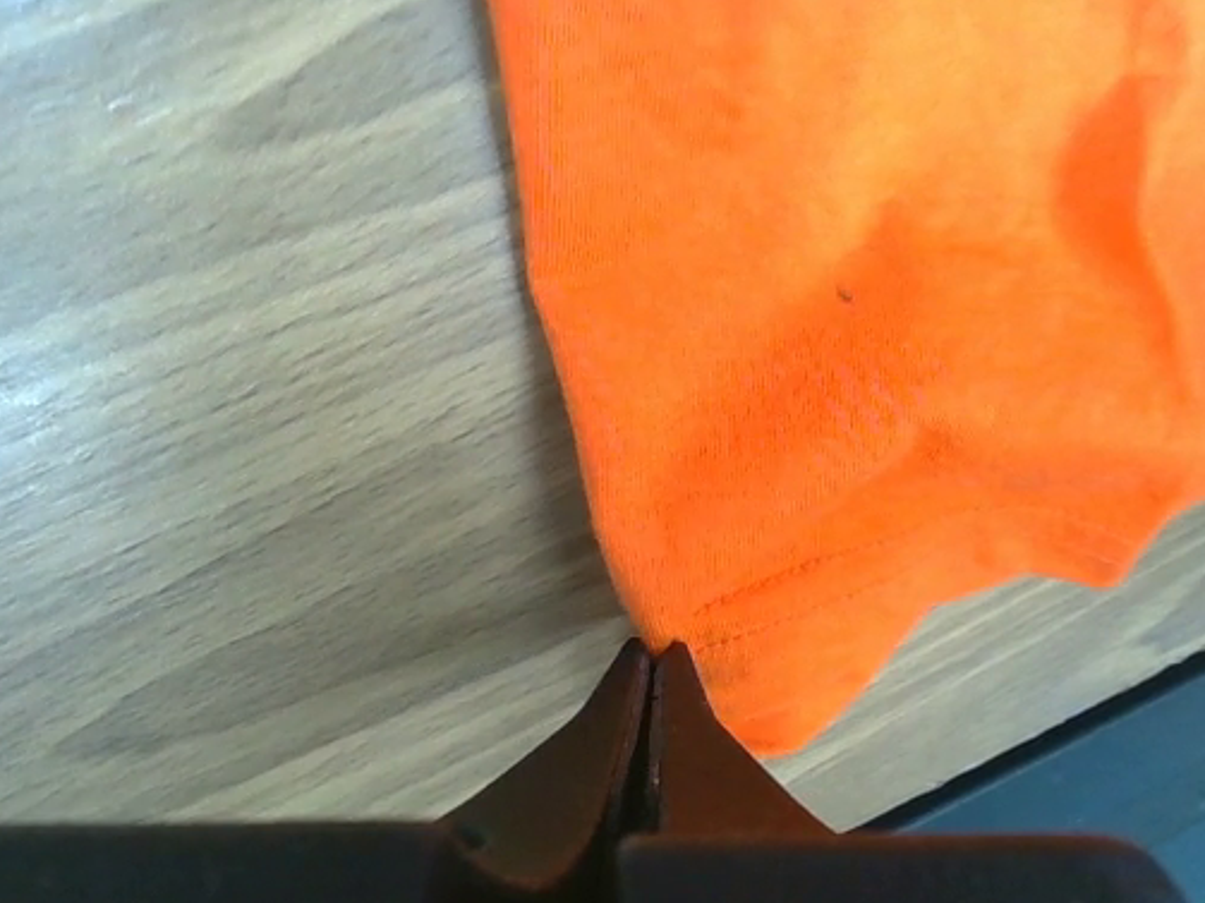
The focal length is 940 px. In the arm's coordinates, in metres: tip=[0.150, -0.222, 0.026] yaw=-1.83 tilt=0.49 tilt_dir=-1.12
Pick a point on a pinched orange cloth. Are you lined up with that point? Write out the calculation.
Pinched orange cloth: at (945, 267)
Going straight down, the gripper lands at: (635, 628)
Gap right in the image ~ 0.057 m
Gap up in the image ~ 0.052 m
Image right, in the arm's axes = (cos(yaw), sin(yaw)) = (cos(-1.83), sin(-1.83)) = (-0.256, -0.967)
Image up, in the arm's axes = (-sin(yaw), cos(yaw)) = (0.967, -0.256)
Move = gap right * image right + gap up * image up = 0.057 * (-0.256, -0.967) + 0.052 * (0.967, -0.256) = (0.036, -0.068) m
Target = tip + move = (0.150, -0.222) + (0.036, -0.068) = (0.186, -0.290) m
Length of the move = sqrt(0.036**2 + (-0.068)**2) = 0.077 m
Lined up (within 0.02 m)? 0.077 >= 0.02, so no
